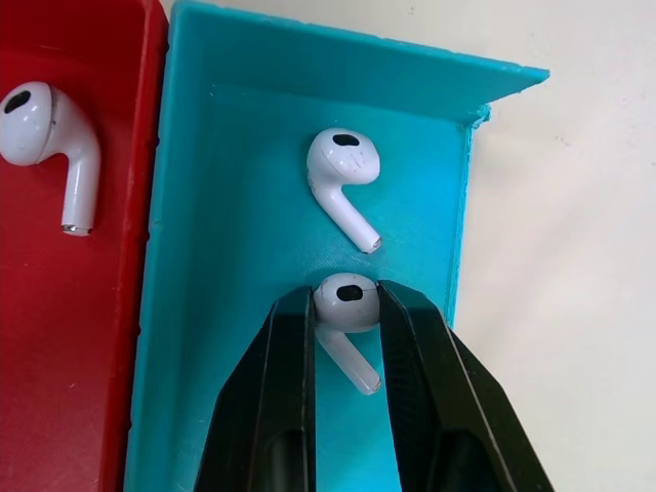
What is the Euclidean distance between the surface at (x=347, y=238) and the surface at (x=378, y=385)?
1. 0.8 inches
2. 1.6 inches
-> 2.
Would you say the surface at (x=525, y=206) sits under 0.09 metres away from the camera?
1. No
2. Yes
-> 1.
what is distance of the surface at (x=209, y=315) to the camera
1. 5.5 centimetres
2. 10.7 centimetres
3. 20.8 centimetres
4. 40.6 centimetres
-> 2.
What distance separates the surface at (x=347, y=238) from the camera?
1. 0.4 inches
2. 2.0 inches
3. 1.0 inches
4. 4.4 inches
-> 4.
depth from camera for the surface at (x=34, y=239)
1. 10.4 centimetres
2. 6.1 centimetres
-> 1.
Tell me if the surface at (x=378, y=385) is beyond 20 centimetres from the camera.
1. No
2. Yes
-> 1.
